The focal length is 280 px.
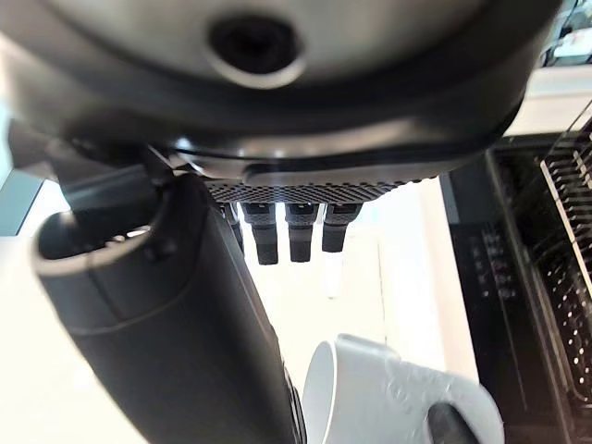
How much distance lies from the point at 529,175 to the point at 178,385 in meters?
0.67

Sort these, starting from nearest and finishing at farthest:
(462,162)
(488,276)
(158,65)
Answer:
(158,65) → (462,162) → (488,276)

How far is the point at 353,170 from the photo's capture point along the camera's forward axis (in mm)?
68

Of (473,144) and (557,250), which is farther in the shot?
(557,250)

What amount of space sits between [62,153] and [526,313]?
54.0cm

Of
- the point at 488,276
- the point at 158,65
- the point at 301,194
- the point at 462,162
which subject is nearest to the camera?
the point at 158,65

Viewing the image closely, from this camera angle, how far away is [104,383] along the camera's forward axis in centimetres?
6.0

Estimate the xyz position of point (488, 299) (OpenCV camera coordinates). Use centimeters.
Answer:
(29.2, 10.0, 41.9)

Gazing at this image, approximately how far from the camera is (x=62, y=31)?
41 mm

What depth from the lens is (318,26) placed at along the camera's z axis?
0.04m

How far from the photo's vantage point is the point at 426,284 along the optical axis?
1.299 feet

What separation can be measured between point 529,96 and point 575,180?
244 mm

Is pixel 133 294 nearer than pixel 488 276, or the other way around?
pixel 133 294

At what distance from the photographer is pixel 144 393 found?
61 millimetres

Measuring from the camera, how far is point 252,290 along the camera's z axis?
3.12 inches

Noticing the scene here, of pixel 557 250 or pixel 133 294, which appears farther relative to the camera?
pixel 557 250

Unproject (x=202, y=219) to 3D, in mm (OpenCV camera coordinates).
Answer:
(-21, -3, 62)

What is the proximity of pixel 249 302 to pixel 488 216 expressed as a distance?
1.773 ft

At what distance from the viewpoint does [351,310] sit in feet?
3.08

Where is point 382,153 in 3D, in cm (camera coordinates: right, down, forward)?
(1.9, -1.8, 6.2)

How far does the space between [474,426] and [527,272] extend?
0.37 meters

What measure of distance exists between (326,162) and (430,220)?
43.5cm

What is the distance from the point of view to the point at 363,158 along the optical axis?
64 millimetres
